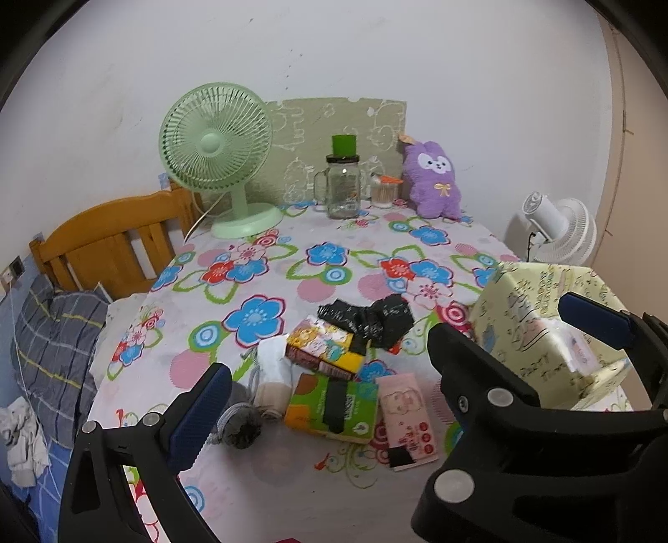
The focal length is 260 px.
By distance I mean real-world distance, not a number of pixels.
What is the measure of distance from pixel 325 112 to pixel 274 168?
19.4 centimetres

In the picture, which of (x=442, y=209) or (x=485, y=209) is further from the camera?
(x=485, y=209)

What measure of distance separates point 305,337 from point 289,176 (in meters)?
0.518

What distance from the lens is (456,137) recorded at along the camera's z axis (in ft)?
1.887

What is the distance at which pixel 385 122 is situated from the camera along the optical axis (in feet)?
1.799

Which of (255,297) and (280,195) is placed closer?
(255,297)

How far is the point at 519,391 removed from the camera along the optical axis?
0.162ft

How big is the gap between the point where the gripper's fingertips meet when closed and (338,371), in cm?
10.1

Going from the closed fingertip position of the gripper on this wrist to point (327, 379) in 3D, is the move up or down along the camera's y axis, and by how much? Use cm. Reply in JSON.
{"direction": "down", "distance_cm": 4.3}

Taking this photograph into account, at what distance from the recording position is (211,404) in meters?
0.087

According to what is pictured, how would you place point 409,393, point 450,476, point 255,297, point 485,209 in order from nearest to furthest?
point 450,476, point 409,393, point 255,297, point 485,209

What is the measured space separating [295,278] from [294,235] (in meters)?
0.149

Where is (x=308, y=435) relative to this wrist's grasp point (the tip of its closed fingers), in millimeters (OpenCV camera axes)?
(-24, 90, 68)

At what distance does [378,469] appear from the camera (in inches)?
6.77

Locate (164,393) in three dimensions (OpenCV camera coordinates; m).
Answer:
(-0.191, 0.112, 0.221)

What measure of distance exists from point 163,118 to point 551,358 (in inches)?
33.57

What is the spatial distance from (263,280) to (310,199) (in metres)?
0.367

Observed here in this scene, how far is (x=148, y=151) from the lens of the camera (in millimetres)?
484

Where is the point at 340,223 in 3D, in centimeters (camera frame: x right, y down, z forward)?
(0.8, -14.6, 53.8)

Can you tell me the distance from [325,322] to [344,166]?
0.365 m

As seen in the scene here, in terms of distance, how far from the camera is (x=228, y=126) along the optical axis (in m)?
0.334

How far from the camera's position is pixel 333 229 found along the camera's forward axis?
513mm

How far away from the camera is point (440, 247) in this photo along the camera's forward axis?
1.484 ft

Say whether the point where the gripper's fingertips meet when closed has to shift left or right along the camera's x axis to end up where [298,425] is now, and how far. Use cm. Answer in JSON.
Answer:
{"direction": "left", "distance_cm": 3.1}

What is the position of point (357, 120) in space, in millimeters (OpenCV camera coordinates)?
(52, -432, 541)

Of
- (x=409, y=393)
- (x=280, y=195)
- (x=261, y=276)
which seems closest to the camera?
(x=409, y=393)

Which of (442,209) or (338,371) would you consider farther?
(442,209)
